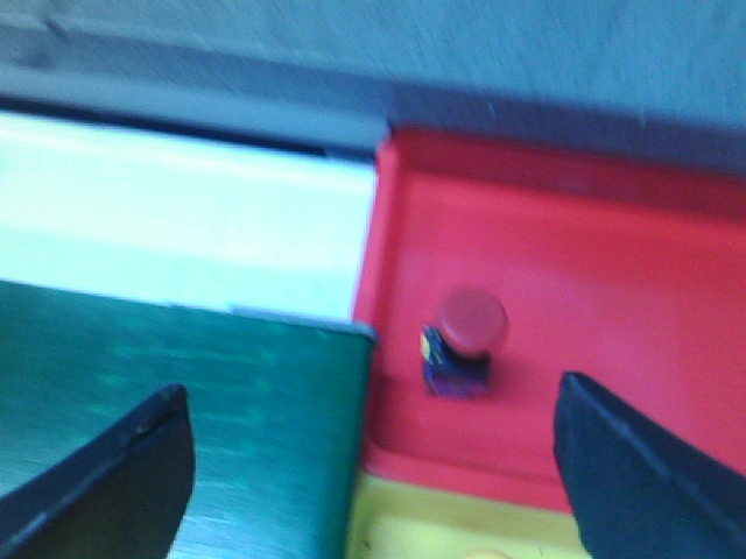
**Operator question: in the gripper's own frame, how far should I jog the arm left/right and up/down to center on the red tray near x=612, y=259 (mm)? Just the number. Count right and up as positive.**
172, -72

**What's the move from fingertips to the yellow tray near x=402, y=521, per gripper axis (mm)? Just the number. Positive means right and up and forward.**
14, -173, 151

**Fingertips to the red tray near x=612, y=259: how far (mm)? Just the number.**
354

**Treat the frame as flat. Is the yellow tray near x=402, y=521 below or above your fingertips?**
below

